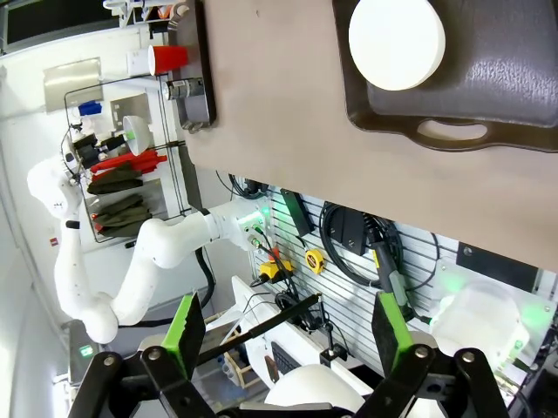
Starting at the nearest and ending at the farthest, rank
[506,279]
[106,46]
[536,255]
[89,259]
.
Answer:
[536,255]
[506,279]
[106,46]
[89,259]

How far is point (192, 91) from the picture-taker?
0.844 metres

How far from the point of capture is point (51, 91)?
272.7cm

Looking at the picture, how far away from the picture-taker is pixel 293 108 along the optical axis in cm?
52.7

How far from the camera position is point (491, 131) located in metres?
0.253

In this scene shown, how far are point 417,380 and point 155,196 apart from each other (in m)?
4.470

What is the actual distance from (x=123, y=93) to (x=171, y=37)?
113.82 inches

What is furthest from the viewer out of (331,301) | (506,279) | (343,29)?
(331,301)

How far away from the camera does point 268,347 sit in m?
1.234

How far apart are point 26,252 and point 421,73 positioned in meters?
4.543

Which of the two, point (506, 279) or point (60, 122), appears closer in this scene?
point (506, 279)

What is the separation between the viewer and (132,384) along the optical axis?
8.5cm

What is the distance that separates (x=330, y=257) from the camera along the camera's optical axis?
779 mm

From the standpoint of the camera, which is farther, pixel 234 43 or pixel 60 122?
pixel 60 122

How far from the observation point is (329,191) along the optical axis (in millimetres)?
514

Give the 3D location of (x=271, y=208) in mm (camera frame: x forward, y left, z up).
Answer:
(996, 37, 22)

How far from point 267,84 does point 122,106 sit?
351.1 cm

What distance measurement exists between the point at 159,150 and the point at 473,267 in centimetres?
405.2

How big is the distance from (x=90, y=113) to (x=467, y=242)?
3.922 m

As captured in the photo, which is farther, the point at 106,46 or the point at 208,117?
the point at 106,46

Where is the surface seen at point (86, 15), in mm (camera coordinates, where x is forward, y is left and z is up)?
(2427, 2104, 2147)

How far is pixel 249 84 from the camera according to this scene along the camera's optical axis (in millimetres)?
616

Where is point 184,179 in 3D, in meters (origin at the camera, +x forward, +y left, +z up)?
(4.150, 1.346, 0.487)
